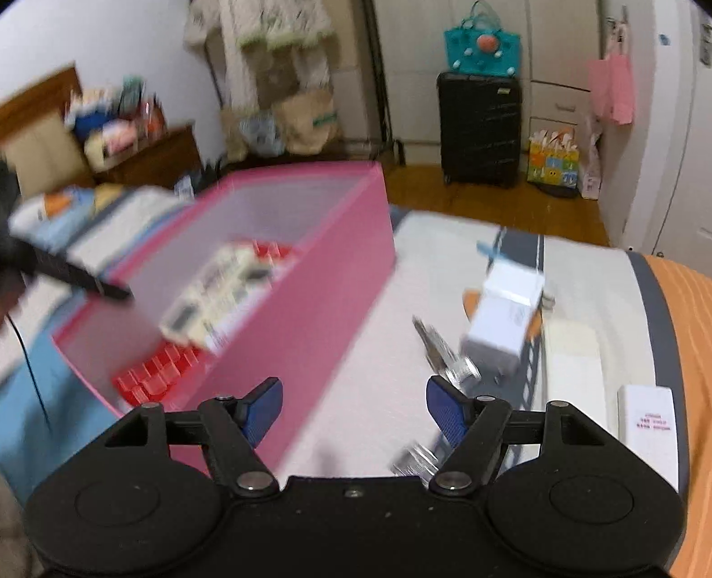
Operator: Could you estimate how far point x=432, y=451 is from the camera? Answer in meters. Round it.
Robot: Looks like 0.21 m.
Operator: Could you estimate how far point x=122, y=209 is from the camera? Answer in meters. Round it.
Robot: Looks like 0.76 m.
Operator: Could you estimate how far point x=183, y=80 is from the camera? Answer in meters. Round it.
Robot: Looks like 1.40 m.
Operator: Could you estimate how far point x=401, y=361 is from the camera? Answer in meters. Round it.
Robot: Looks like 0.27 m.
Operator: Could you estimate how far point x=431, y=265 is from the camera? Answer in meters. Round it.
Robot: Looks like 0.36 m.
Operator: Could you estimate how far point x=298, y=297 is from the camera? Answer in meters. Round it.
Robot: Looks like 0.22 m.
